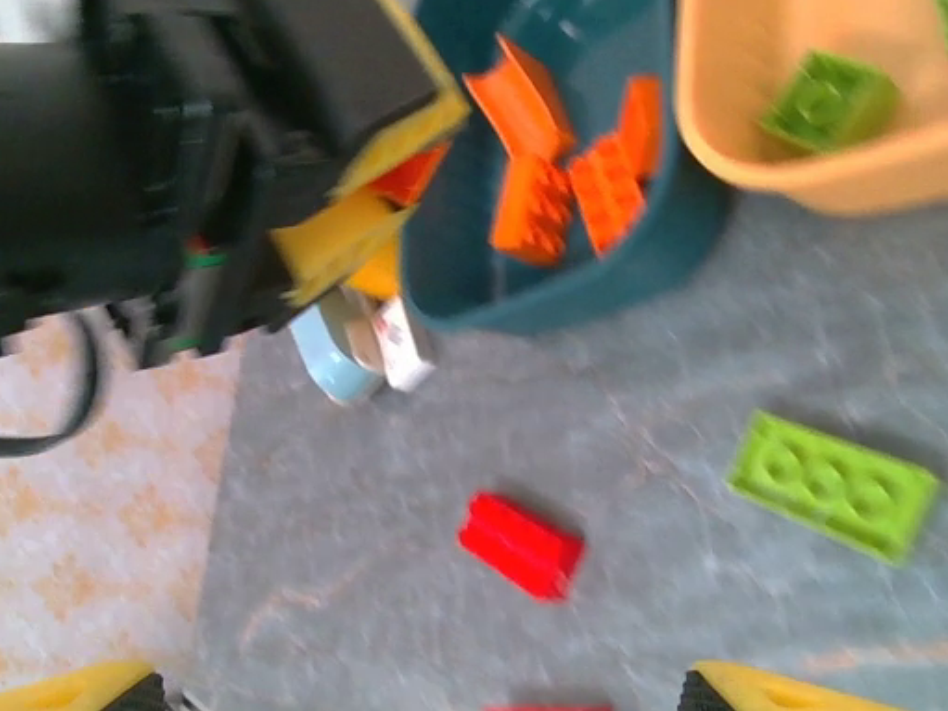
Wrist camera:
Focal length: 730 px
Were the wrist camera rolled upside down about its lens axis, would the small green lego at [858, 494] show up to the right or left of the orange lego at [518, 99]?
left
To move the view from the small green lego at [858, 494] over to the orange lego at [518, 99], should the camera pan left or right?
left
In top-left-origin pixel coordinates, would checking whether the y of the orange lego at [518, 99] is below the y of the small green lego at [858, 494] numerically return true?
yes
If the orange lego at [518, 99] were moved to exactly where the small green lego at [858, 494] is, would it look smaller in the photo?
no
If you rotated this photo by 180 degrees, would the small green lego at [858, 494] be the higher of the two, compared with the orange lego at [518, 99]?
yes
